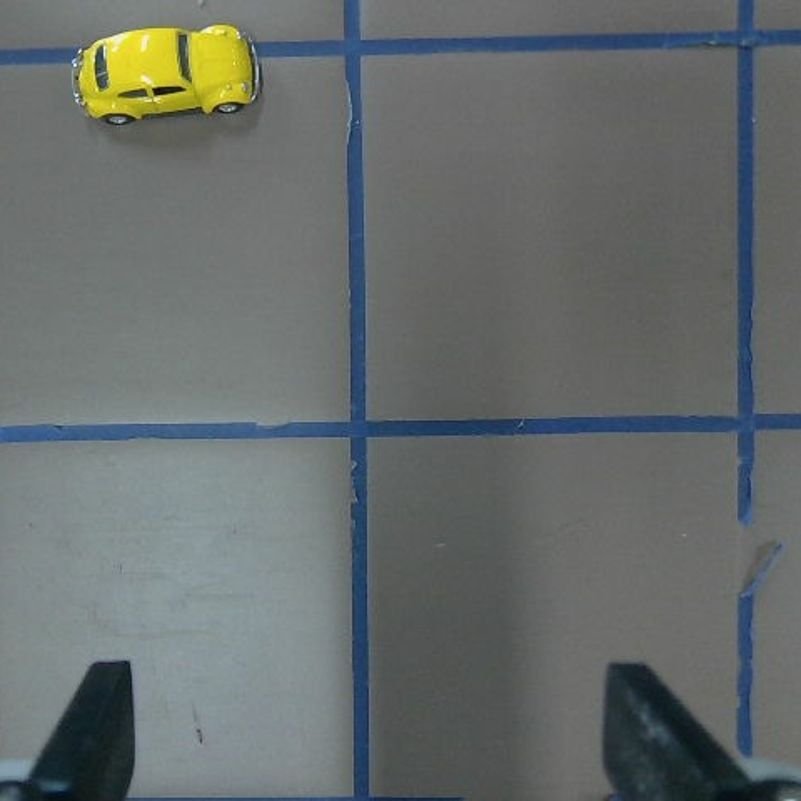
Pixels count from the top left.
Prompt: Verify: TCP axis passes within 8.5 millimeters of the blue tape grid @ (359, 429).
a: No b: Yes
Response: a

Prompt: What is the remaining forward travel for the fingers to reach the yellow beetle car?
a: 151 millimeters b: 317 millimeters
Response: b

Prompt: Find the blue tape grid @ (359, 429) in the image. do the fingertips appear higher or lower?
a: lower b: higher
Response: a

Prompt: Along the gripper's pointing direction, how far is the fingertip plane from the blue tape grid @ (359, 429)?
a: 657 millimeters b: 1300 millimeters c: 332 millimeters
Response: c

